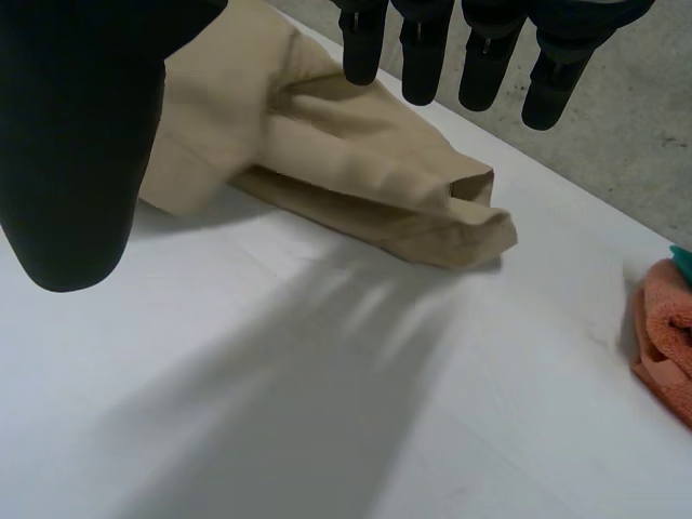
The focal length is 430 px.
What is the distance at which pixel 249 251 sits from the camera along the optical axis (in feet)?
0.82

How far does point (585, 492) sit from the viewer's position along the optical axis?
0.21m

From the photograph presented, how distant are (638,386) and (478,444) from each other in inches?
6.15

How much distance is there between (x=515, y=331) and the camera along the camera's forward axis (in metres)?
0.28

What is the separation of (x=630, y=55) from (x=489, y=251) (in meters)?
0.43

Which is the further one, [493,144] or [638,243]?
[493,144]

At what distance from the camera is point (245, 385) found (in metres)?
0.19

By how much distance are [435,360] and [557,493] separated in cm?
8.3

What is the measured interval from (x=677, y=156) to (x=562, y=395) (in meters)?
0.48

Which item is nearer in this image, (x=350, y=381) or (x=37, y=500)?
(x=37, y=500)

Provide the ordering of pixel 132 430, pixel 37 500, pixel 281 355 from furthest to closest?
pixel 281 355, pixel 132 430, pixel 37 500

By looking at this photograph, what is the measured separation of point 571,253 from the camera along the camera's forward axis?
0.41m

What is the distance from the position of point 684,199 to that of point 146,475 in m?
0.70

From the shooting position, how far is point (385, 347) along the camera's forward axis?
0.23 m

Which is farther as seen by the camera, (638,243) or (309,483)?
(638,243)

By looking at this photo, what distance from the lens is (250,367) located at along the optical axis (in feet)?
0.63

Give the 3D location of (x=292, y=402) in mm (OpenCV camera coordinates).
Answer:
(-22, 64, 186)

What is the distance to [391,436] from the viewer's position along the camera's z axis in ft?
0.63

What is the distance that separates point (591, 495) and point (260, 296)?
0.19 meters

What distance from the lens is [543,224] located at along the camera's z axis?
448 millimetres

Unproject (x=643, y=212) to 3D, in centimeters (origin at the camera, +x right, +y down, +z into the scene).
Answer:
(42.9, -6.2, 60.1)

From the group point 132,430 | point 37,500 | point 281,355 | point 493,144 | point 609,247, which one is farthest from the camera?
point 493,144

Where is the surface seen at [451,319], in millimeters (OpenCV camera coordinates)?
(69, 40, 269)
